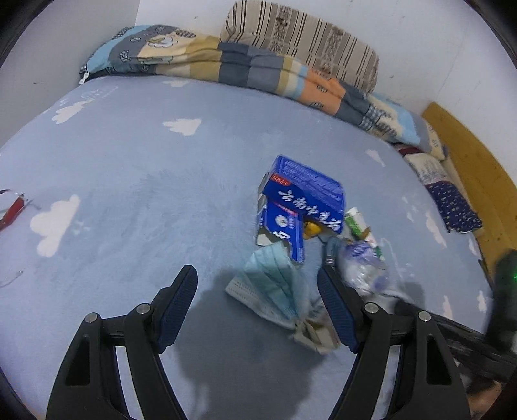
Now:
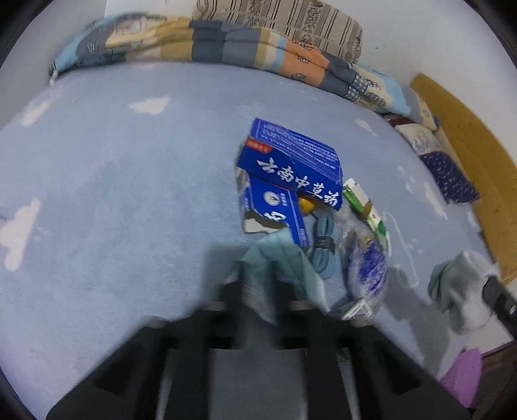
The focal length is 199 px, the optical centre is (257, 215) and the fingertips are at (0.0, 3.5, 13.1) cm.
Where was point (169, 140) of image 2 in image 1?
[201, 162]
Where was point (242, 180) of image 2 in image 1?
[261, 203]
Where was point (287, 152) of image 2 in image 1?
[302, 187]
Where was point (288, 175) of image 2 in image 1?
[301, 204]
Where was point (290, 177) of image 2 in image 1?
[303, 205]
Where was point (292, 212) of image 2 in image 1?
[295, 234]
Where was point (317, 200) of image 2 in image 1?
[322, 225]
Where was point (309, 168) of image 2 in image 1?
[317, 200]
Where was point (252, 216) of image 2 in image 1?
[263, 232]
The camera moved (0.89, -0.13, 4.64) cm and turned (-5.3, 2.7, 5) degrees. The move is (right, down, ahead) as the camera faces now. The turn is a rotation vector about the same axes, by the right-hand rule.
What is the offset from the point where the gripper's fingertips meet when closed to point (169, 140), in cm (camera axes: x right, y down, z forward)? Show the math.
Same point in image 1: (201, 162)
Lens distortion: too large to triangulate
Depth ≈ 22.6 cm
Right of the camera ≈ -11.5 cm
Down from the camera ≈ -9.7 cm
Offset = (right, down, depth) - fingertips = (-11.5, -9.7, 22.6) - (0.0, 3.5, 13.1) = (-11.5, -13.2, 9.5) cm
Between the fingers? no
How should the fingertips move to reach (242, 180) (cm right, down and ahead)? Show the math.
Same point in image 1: (261, 203)
Lens distortion: small
Without the rotation = (261, 203) rotated by (5.3, -2.7, -5) degrees = (250, 184)
Disparity in x = 250 - 242 = 8 px, too small to triangulate
Depth ≈ 19.7 cm
Right of the camera = (x - centre x) · depth / focal length = (242 - 257) · 19.7 / 199 = -1.5 cm
Down from the camera = (y - centre y) · depth / focal length = (180 - 215) · 19.7 / 199 = -3.5 cm
Offset = (right, down, depth) - fingertips = (-1.5, -3.5, 19.7) - (0.0, 3.5, 13.1) = (-1.5, -7.0, 6.6) cm
Between the fingers? no
